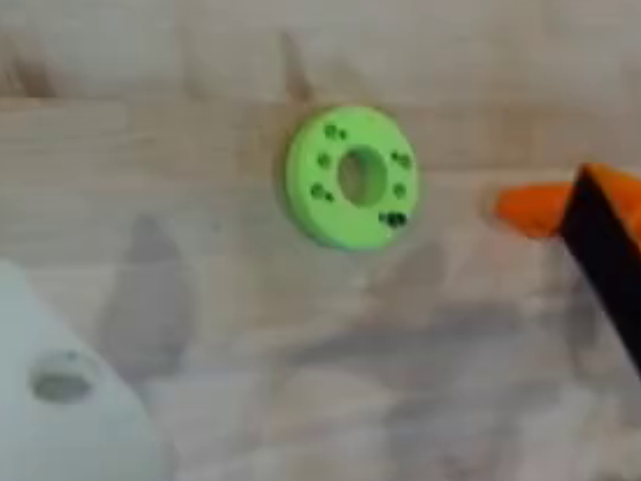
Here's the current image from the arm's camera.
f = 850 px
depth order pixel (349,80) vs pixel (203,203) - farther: Pixel (349,80).
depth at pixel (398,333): 57 centimeters.
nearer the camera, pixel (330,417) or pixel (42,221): Pixel (42,221).
